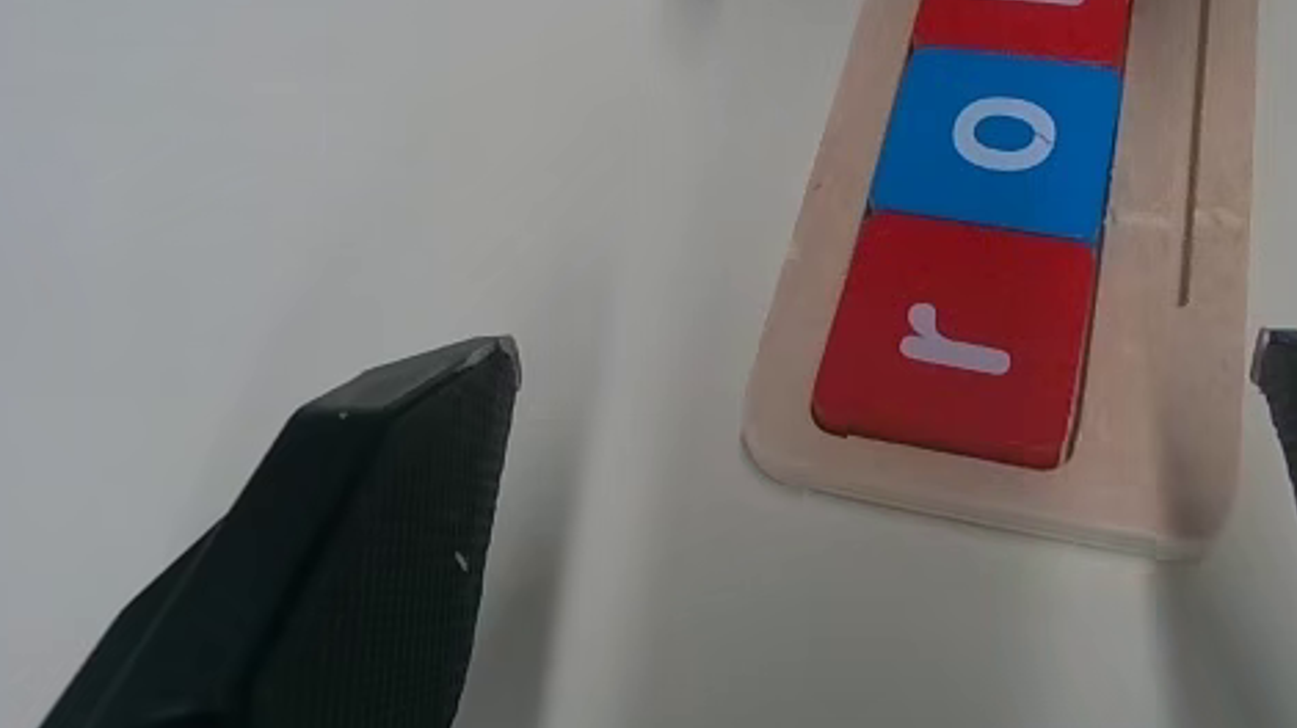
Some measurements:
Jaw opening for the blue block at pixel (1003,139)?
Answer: 28 millimetres.
